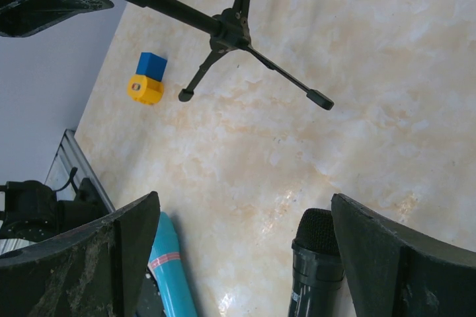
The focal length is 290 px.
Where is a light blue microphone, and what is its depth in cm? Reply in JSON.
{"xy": [165, 264], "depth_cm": 35.0}
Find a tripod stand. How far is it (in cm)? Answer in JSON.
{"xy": [226, 26], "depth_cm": 26.5}
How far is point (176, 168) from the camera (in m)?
0.42
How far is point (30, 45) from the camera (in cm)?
59.1
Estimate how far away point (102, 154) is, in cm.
57.5
